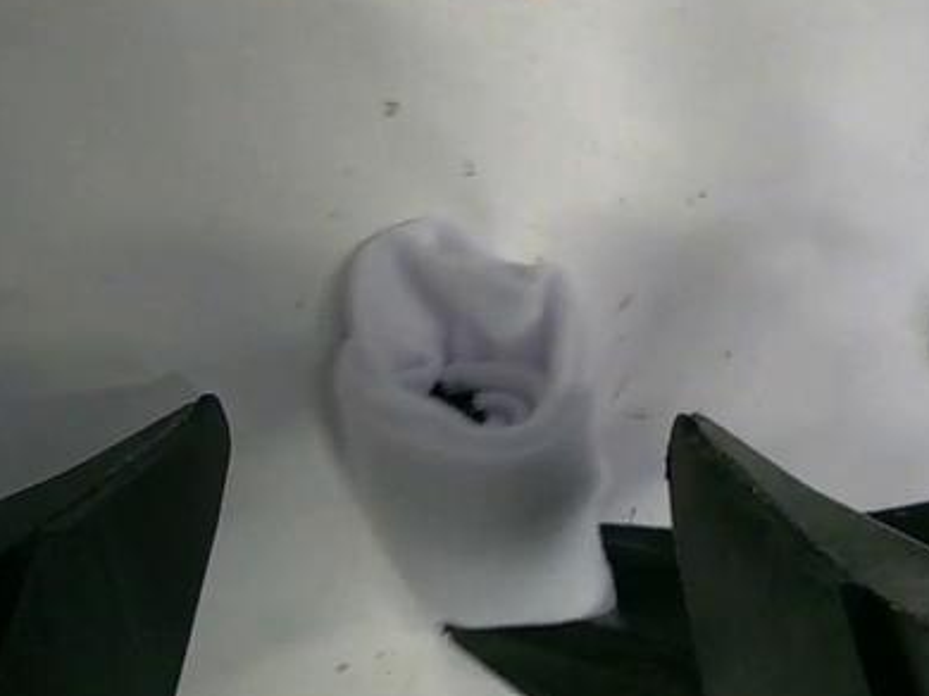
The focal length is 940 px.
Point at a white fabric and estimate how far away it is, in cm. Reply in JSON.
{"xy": [482, 508], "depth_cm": 16.7}
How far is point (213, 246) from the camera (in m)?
0.155
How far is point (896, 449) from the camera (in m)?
0.498
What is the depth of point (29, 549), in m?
0.087
